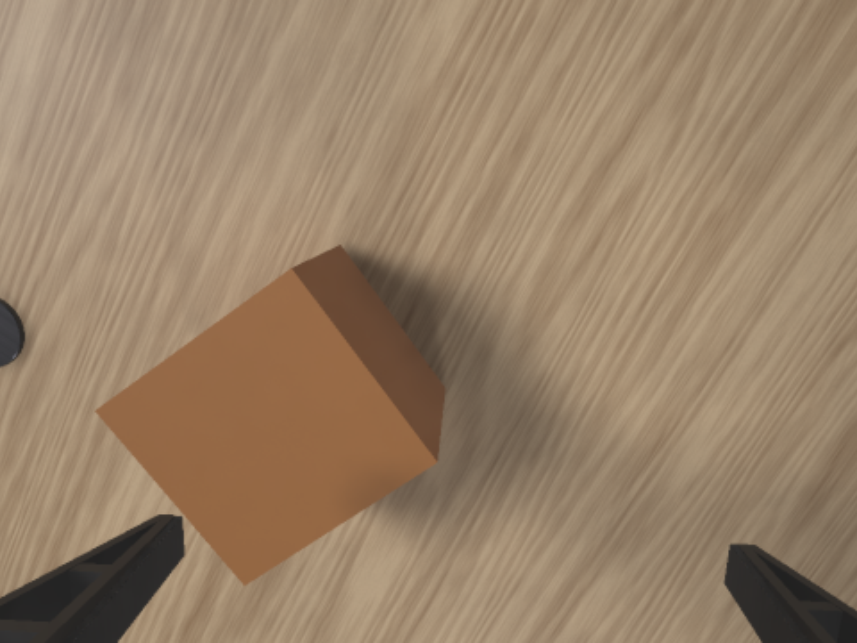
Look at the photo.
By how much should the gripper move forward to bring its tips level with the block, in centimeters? 3.1 cm
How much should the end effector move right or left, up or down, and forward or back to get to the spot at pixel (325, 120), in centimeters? 3.4 cm to the left; 7.0 cm up; 7.7 cm forward
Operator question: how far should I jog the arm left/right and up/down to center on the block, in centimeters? 3.4 cm to the left; 0.9 cm up
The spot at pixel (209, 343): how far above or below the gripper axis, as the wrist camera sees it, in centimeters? 2.4 cm up
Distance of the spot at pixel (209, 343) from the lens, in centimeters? 12.1 cm
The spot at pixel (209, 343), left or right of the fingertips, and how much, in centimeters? 4.8 cm to the left
